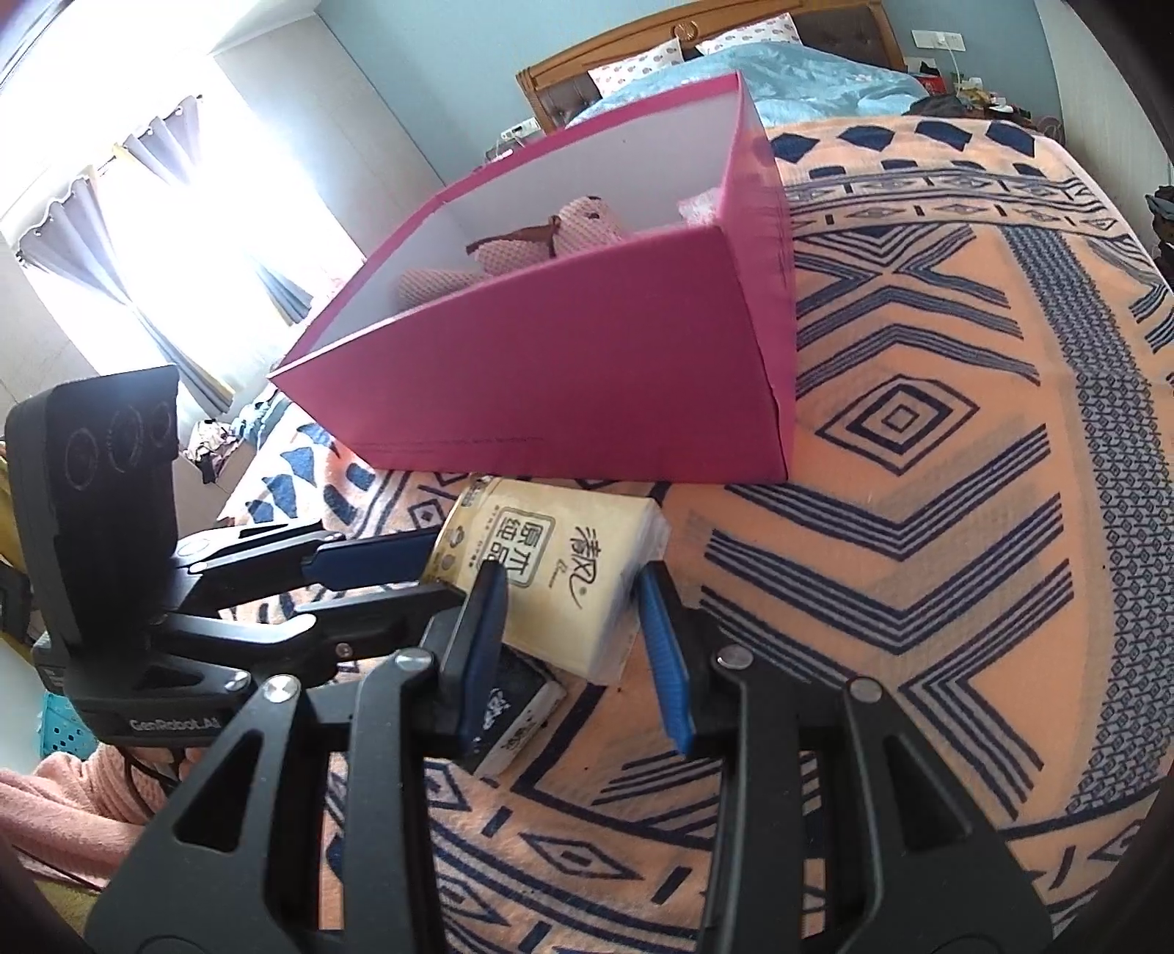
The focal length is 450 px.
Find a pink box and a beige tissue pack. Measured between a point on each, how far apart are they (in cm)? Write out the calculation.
Pink box: at (573, 368), depth ≈ 13.9 cm
Beige tissue pack: at (551, 566), depth ≈ 12.4 cm
Gap across the image ≈ 5.9 cm
Depth gap = 13.9 - 12.4 = 1.5 cm
Distance = sqrt(gap across the image^2 + depth gap^2) = sqrt(5.9^2 + 1.5^2) = 6.1 cm
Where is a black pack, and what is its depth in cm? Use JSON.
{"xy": [507, 712], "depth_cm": 13.6}
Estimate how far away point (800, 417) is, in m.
0.166
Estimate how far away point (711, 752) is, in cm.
6.6
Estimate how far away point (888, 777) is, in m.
0.044
